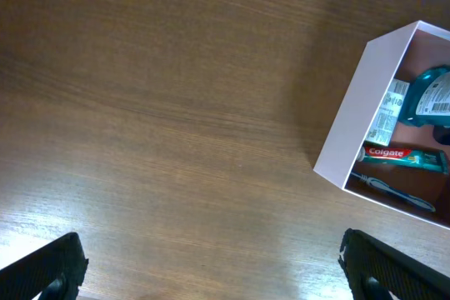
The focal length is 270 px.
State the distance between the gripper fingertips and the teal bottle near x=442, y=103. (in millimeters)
333 millimeters
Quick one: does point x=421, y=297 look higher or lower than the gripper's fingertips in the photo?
lower
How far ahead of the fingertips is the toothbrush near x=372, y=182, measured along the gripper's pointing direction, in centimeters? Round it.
26 centimeters
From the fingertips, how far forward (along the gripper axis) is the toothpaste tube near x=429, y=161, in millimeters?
259 millimeters
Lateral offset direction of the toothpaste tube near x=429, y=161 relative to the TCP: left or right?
right
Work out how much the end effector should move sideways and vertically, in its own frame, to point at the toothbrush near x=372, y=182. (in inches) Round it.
9 inches right, 5 inches down
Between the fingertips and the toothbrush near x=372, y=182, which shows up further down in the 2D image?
the fingertips
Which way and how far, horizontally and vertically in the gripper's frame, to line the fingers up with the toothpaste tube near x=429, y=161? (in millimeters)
297 millimeters right, 105 millimeters down
